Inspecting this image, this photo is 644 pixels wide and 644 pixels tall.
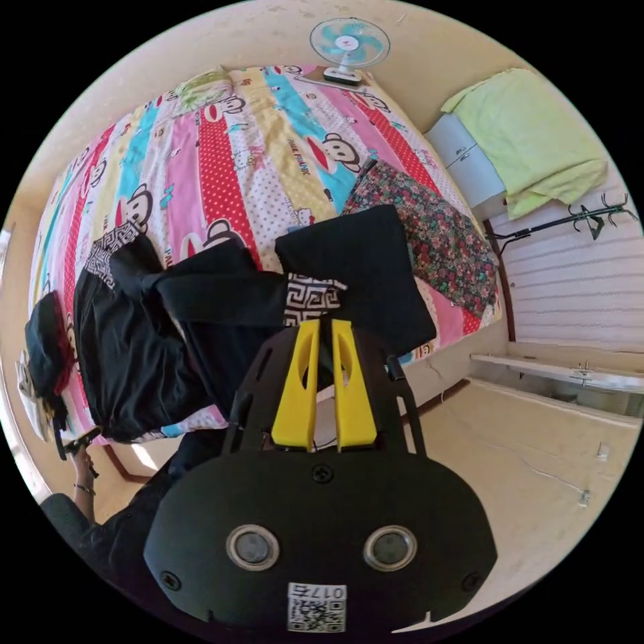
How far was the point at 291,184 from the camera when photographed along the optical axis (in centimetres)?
34.5

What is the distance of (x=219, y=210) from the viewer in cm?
31.6

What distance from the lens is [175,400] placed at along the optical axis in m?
0.260

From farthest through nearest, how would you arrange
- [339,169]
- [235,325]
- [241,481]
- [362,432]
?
[339,169], [235,325], [362,432], [241,481]

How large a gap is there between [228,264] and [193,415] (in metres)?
0.305

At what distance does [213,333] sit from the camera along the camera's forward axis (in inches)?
10.04

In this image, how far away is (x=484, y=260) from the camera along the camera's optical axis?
0.406 meters

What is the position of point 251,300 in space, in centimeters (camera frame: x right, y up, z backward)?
(-10.6, 4.2, -26.2)

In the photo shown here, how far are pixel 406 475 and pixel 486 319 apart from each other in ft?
2.061

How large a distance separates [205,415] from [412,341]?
43.7 centimetres

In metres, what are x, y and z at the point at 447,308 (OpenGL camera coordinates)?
(0.314, 0.054, -0.417)

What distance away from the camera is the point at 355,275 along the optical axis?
0.333 m

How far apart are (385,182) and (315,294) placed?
1.174 ft

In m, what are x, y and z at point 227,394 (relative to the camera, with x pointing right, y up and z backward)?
(-0.151, -0.102, -0.262)

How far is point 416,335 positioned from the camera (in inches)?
13.15

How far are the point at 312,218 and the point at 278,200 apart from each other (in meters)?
0.086

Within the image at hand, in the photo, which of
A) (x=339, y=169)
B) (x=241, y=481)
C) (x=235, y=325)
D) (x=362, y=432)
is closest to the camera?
(x=241, y=481)

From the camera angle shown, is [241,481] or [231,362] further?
[231,362]

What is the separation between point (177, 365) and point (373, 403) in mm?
339

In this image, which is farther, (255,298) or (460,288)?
(460,288)

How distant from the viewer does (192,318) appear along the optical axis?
0.788ft

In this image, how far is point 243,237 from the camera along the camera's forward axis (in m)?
0.330

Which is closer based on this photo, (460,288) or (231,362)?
(231,362)
